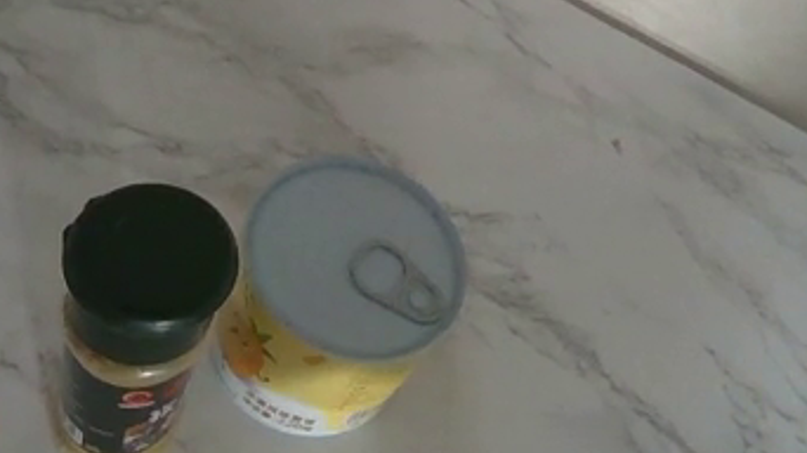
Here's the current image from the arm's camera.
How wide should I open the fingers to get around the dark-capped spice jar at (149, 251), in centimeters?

Approximately 3.6 cm.

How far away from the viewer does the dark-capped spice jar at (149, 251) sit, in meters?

Approximately 0.221 m.

